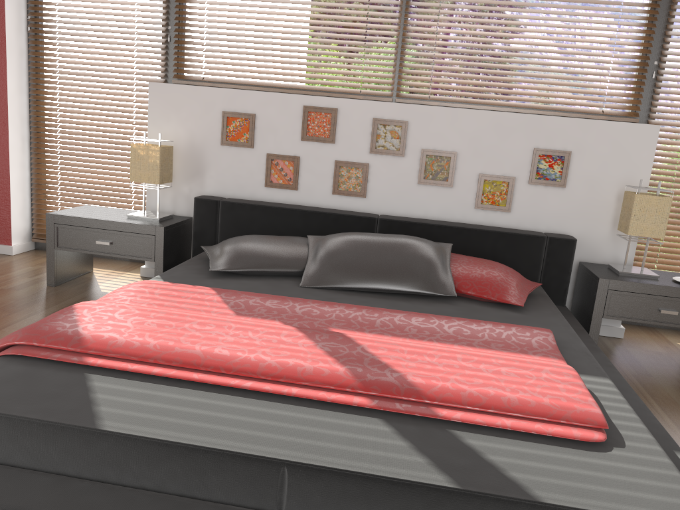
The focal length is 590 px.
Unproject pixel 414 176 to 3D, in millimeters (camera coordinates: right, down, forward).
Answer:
(430, -453, 3392)

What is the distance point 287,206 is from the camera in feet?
11.1

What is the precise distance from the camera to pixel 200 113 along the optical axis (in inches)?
138

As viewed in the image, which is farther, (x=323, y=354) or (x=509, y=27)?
(x=509, y=27)

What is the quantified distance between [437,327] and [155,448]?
1177 mm

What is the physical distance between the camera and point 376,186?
135 inches

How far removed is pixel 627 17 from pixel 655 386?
6.69ft

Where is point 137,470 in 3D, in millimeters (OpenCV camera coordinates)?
(-464, 492, 1346)

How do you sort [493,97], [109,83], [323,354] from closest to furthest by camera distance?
[323,354]
[493,97]
[109,83]

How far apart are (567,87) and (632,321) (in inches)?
56.6

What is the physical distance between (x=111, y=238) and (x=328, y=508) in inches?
95.4

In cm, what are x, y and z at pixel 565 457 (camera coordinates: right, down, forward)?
(54, 49, 142)

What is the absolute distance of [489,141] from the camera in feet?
10.8

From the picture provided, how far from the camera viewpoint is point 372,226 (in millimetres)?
3296

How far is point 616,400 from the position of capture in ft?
5.81

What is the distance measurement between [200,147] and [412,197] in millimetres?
1304

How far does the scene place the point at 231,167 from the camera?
11.6 ft

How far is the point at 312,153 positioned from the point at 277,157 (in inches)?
8.3

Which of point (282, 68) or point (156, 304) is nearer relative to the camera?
point (156, 304)

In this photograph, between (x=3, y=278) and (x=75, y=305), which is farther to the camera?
(x=3, y=278)

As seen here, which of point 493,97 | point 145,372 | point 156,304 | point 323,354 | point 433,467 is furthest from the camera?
point 493,97

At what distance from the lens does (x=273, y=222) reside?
338 centimetres

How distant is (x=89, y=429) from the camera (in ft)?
4.44
